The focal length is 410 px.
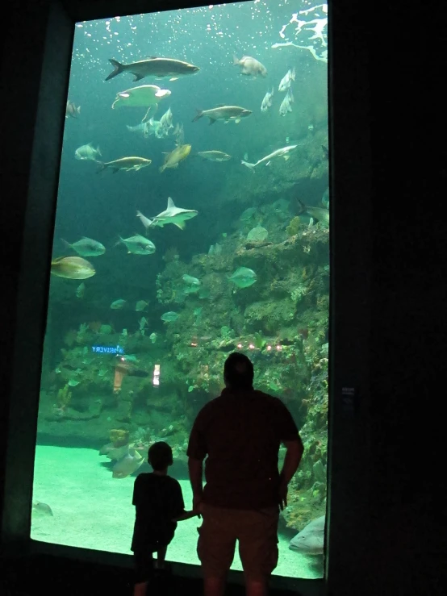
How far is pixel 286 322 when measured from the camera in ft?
32.3

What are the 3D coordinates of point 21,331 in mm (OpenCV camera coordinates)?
(-1353, 227, 2750)

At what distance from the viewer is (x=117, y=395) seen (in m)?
12.8

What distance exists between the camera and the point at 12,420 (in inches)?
106

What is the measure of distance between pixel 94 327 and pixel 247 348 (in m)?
8.00

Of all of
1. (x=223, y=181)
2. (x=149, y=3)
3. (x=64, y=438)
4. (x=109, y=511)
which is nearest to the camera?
(x=149, y=3)

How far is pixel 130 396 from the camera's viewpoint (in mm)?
12273

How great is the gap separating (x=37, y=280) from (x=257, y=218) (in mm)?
12993

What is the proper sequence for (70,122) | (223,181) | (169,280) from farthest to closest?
(70,122) > (223,181) > (169,280)

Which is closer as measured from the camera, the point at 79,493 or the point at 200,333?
the point at 79,493

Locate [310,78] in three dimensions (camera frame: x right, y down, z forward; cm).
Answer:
(478, -1209, 2264)

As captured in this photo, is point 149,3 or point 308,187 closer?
point 149,3

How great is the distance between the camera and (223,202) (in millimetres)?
19719

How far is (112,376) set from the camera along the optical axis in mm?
13703

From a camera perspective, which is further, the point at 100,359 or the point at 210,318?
the point at 100,359

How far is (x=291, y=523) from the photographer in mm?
5781

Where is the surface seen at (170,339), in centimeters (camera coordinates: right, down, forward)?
(-159, 124, 1237)

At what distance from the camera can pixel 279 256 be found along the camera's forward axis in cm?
1100

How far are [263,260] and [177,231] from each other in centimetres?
978

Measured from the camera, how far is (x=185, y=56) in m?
29.4

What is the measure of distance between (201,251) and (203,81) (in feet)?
53.4

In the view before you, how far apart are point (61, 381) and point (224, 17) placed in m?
22.5

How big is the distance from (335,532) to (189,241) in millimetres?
18793
